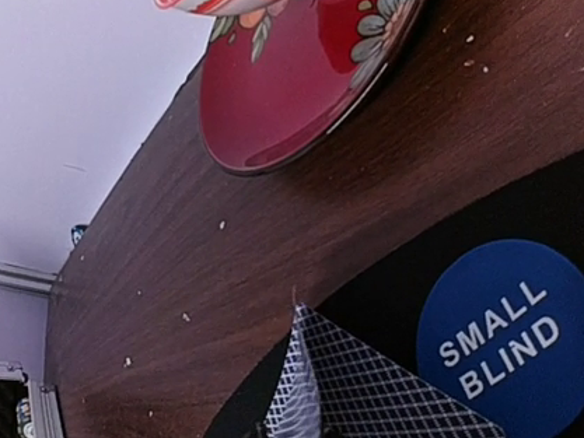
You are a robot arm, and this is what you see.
[INFO] point (x=348, y=409) z-depth: 5.1 inches
[INFO] measured depth of point (x=474, y=38): 5.1 inches
[INFO] direct distance point (x=214, y=44)–point (x=429, y=326): 7.7 inches
[INFO] closest between point (x=429, y=326) and point (x=214, y=44): point (x=429, y=326)
[INFO] nearer of point (x=283, y=119) and point (x=205, y=84): point (x=283, y=119)
[INFO] sensor-to-point (x=18, y=409) distance: 17.5 inches
